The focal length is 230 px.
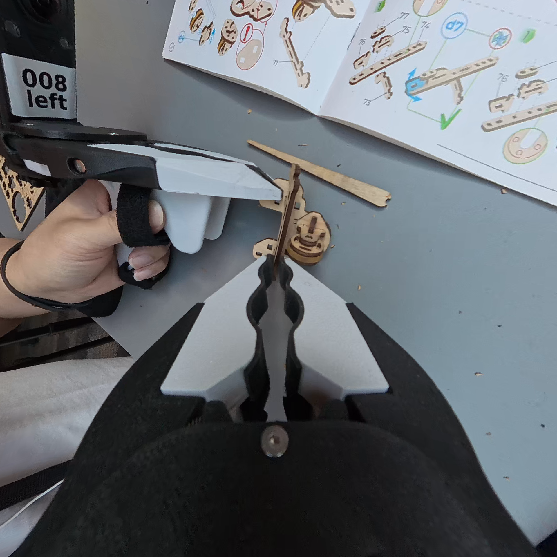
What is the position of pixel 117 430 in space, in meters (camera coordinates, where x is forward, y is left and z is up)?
(0.056, 0.038, -0.036)

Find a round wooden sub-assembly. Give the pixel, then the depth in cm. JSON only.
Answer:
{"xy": [308, 241], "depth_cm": 14.0}

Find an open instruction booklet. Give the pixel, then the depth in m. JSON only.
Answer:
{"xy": [421, 75], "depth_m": 0.116}

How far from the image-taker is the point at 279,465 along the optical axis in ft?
0.153

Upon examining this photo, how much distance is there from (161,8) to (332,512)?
1.032 ft

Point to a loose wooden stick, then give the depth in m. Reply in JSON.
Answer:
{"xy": [325, 174], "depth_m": 0.145}

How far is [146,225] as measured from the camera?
0.456 ft

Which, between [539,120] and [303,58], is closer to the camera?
[539,120]

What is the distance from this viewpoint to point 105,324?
27.7 centimetres

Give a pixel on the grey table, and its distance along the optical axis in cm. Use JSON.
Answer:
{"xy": [421, 301], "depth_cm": 13.2}

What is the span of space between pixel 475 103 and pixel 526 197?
0.165ft

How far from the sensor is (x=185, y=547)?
0.038 m

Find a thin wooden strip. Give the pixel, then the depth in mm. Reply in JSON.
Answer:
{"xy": [287, 216], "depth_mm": 134}

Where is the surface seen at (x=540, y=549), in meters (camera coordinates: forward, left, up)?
(0.119, -0.134, -0.138)

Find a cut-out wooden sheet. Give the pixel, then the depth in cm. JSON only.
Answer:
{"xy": [15, 195], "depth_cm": 33.9}

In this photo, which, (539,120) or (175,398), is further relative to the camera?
(539,120)

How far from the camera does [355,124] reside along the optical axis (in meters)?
0.131

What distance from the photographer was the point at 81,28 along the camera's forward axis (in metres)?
0.234

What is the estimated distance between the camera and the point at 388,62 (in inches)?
4.76

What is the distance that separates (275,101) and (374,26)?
0.064 metres

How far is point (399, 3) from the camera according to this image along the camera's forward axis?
0.117m

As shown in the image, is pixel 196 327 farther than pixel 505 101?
No
